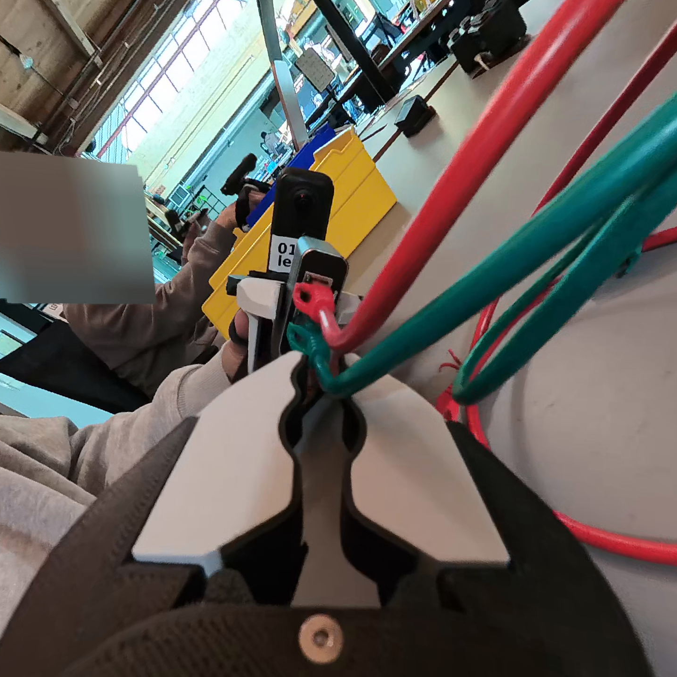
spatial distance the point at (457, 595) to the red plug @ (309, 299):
14 centimeters
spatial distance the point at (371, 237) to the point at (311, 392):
27 centimeters
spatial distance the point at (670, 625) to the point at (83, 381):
127 centimeters
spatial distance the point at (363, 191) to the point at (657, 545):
46 centimeters
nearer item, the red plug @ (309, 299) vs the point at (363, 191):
the red plug @ (309, 299)
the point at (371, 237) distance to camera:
50 centimeters
